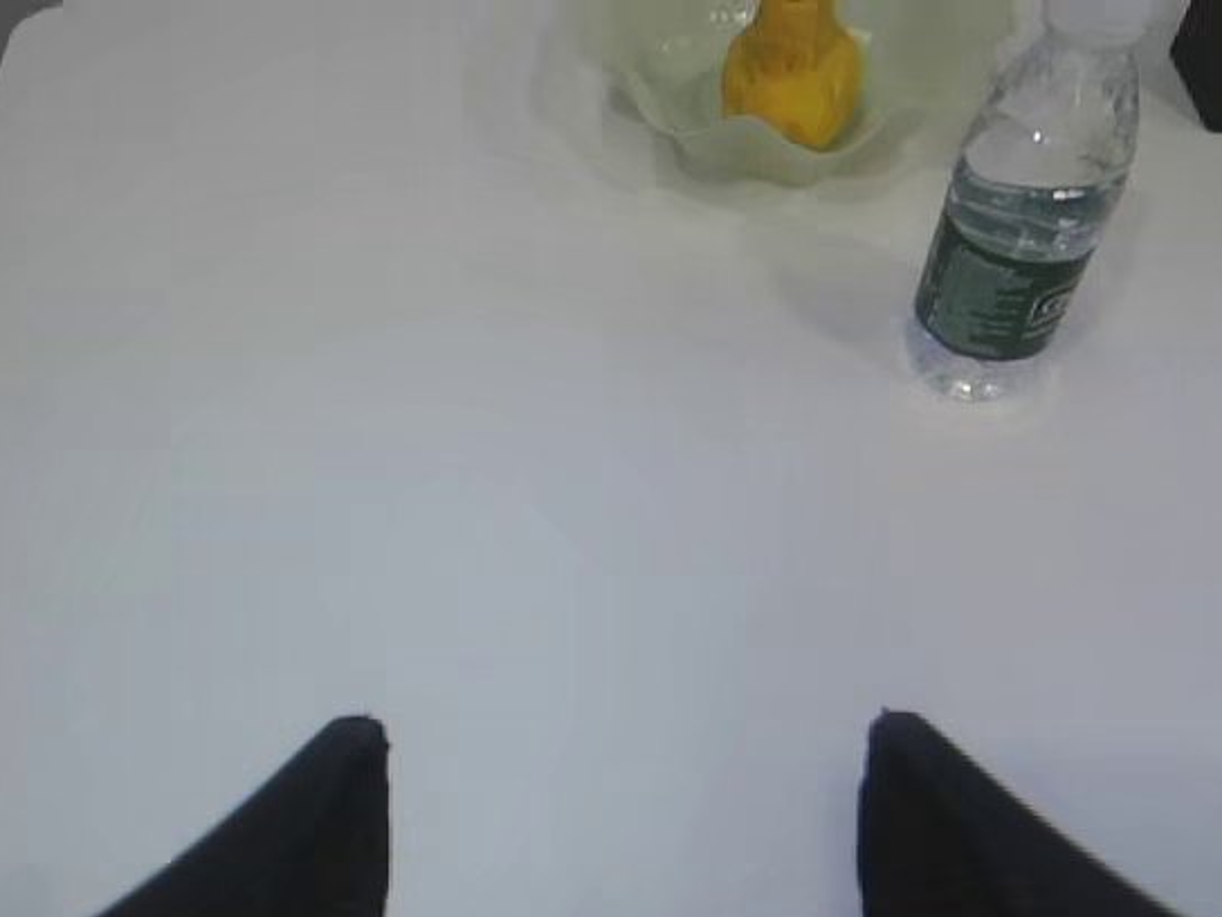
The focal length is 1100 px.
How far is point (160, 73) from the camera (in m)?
0.589
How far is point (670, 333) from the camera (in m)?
0.482
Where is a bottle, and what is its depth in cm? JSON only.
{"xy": [1047, 147], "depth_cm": 36.8}
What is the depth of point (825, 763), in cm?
37.3
